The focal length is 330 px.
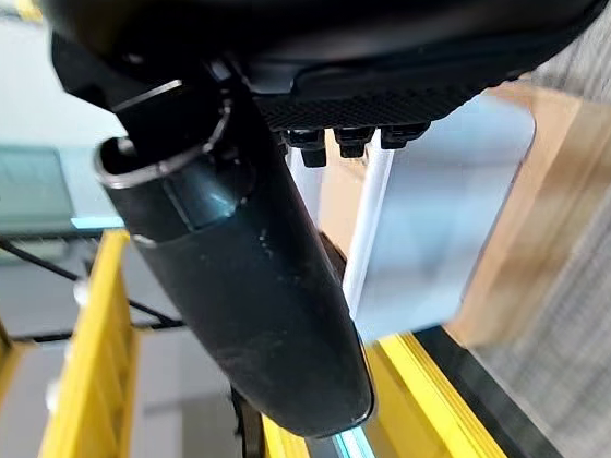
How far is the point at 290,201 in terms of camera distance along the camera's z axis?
0.215 feet

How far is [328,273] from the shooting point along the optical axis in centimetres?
7.7

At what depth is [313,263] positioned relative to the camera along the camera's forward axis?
0.071m

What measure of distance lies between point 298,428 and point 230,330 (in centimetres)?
4.3

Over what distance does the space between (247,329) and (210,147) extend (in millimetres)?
38

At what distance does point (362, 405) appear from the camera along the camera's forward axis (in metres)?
0.092

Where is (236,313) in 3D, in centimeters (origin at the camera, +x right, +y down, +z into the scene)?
(-1.4, 1.7, 6.7)

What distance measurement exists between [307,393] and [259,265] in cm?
4.1

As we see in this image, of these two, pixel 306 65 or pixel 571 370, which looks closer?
pixel 306 65

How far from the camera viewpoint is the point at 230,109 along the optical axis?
54mm

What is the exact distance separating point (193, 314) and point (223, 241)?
0.062ft

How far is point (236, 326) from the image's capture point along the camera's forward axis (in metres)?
0.069

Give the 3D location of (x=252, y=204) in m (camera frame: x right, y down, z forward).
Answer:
(-0.009, -0.004, 0.059)

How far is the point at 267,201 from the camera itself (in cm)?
6.0

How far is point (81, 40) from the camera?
0.153 ft

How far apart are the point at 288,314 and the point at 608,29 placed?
0.742 m

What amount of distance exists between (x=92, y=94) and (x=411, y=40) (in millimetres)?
49

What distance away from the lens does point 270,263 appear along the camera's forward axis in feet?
0.208

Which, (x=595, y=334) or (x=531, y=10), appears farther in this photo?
(x=595, y=334)

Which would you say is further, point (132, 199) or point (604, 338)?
point (604, 338)

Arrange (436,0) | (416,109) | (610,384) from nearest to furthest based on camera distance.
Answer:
(436,0) → (416,109) → (610,384)

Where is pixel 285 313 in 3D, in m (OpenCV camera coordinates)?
(-0.004, 0.018, 0.070)

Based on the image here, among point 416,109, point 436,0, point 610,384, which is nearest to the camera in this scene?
point 436,0
